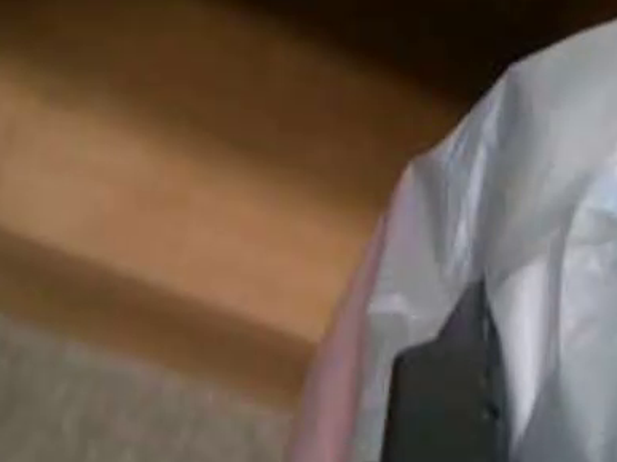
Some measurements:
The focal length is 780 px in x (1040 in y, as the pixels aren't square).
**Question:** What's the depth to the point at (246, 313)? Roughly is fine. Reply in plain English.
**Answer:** The distance between the lens and the point at (246, 313) is 40cm.

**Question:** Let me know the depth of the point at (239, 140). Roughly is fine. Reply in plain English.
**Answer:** The point at (239, 140) lies at roughly 46cm from the camera.

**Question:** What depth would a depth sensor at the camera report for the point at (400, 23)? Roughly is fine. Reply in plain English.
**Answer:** The picture puts the point at (400, 23) at a depth of 57cm.

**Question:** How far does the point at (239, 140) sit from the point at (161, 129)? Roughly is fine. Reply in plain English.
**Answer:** Straight-line distance, the point at (161, 129) to the point at (239, 140): 4cm.

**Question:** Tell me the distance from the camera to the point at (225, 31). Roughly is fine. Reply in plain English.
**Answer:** The camera sees the point at (225, 31) at a depth of 52cm.

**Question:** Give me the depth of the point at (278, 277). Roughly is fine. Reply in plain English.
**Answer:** The point at (278, 277) has a depth from the camera of 42cm.

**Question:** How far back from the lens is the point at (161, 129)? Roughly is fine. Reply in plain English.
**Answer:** From the lens, the point at (161, 129) is about 46cm away.

